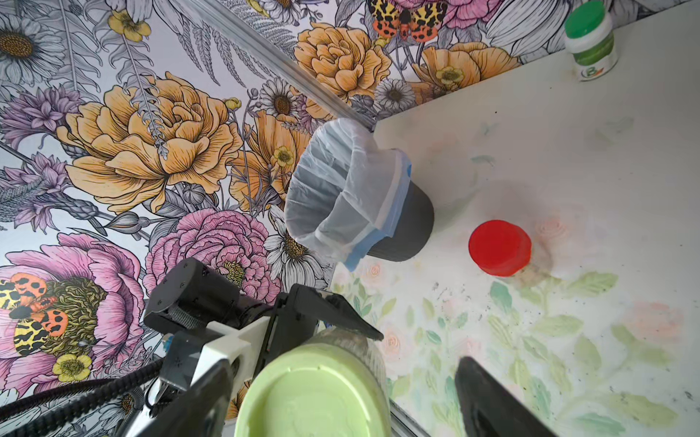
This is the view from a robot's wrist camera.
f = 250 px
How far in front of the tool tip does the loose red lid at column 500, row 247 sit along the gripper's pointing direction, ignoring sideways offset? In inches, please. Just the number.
8.5
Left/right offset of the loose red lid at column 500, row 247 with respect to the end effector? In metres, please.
0.203 right
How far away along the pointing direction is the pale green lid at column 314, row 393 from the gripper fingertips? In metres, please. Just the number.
0.020
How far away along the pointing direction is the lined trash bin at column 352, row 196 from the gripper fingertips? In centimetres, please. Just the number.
29.3
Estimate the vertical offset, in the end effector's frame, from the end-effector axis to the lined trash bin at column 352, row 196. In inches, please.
1.5 down
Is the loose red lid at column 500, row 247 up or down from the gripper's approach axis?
down
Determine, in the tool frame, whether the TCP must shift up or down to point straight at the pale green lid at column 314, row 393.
down
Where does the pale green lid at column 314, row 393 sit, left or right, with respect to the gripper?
left
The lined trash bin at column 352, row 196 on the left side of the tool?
No.
